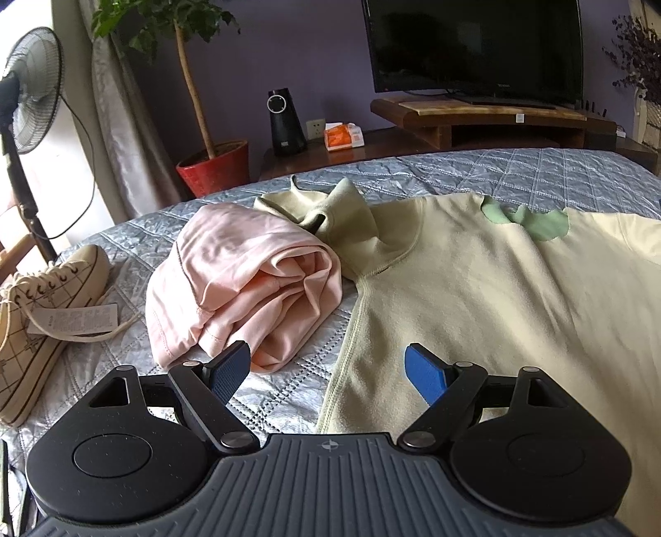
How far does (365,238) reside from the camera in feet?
0.841

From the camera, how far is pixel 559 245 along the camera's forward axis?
231mm

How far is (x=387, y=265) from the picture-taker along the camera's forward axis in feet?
0.787

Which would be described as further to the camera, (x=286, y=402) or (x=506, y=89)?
(x=506, y=89)

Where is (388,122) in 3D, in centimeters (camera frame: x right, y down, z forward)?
(24.1, -63.3, 113.9)

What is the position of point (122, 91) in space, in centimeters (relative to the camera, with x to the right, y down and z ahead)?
(-65.2, -58.3, 67.7)

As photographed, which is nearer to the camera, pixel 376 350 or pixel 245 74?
pixel 376 350

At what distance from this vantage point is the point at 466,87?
86.9 centimetres

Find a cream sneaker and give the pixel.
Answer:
[29, 359]

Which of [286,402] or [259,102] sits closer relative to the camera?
[286,402]

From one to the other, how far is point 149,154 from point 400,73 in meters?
0.865

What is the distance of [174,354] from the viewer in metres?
0.201

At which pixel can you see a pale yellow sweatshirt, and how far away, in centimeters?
[474,289], 20.8 centimeters

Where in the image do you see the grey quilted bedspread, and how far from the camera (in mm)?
(495, 174), 374 mm

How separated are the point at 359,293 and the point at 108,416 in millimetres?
187

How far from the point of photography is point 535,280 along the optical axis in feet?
0.653

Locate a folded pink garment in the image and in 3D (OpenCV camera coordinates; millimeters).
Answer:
[244,284], at (-57, 5, 201)

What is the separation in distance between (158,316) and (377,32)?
98.8 cm

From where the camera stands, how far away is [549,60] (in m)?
0.770

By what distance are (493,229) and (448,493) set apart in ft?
0.870

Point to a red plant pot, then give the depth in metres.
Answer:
(215,169), 0.819 metres

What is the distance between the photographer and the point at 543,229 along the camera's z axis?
0.841 ft
